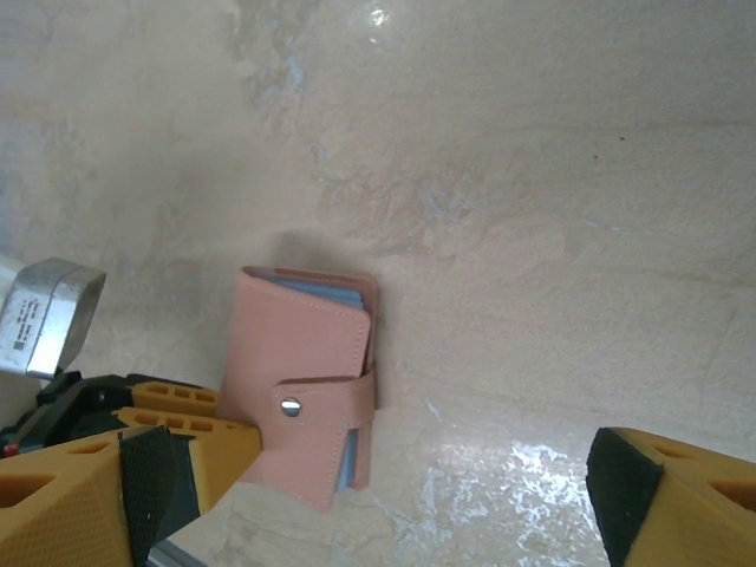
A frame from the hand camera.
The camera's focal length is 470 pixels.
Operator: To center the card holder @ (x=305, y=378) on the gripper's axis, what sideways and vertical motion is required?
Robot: left 3.4 cm, down 6.2 cm
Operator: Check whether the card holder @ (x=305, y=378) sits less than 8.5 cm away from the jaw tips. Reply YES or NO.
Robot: NO
